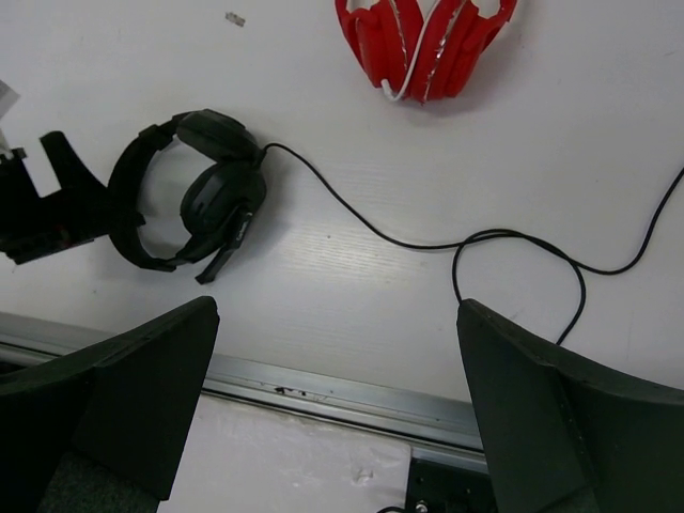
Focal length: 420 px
Input: To make the red headphones bump the earcup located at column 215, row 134 by a sideways shove, should the shove go rightward or leftward, as the camera sees it? Format: JSON
Output: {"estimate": "leftward"}
Input: Listing them left to right as the camera sees them, which should I name first, the earcup or the red headphones? Format: JSON
Output: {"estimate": "the earcup"}
